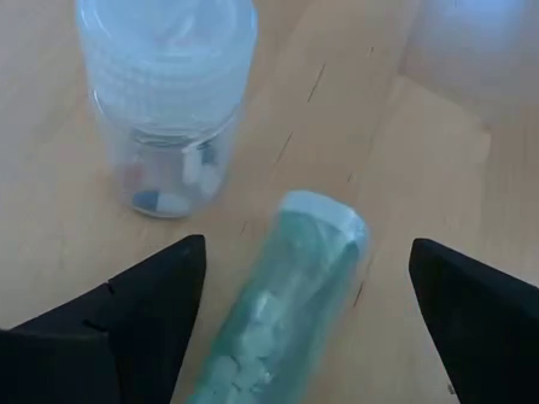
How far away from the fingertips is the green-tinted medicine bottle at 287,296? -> 13 mm
